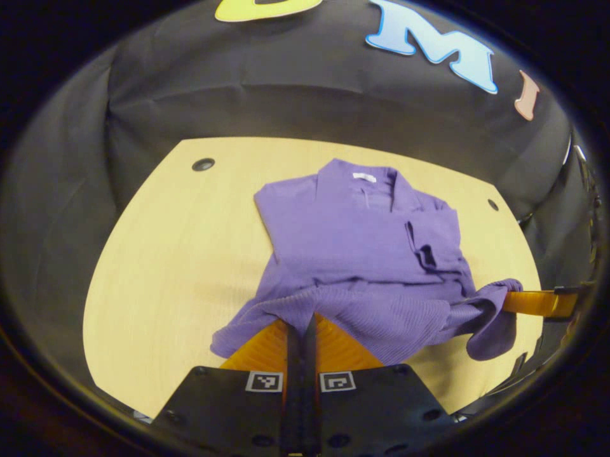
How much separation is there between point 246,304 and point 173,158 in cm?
52.8

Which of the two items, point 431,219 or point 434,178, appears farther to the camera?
point 434,178

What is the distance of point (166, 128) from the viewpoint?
1.728 ft

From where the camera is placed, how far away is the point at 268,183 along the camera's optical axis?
0.42m

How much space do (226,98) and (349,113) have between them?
36.9 cm

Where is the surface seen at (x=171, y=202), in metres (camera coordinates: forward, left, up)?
(0.372, 0.290, 0.068)

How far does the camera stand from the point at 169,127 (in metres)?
0.53

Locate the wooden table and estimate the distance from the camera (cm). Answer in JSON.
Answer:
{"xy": [168, 266], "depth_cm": 27.5}

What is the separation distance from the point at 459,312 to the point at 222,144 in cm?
67.8

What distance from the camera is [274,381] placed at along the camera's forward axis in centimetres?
5.8

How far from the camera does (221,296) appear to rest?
0.26m

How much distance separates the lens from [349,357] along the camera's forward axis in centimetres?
8.3

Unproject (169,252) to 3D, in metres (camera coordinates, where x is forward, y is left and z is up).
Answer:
(0.292, 0.234, -0.045)

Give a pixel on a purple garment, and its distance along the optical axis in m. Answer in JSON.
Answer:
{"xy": [352, 235], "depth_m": 0.323}

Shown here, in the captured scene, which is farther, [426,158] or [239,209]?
[426,158]

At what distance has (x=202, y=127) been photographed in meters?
0.54

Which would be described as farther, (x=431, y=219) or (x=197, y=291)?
(x=431, y=219)

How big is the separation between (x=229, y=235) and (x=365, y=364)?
0.30 metres

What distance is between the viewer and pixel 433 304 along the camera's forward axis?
148 millimetres

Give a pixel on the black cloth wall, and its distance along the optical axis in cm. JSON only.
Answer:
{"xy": [308, 89], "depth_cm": 43.6}
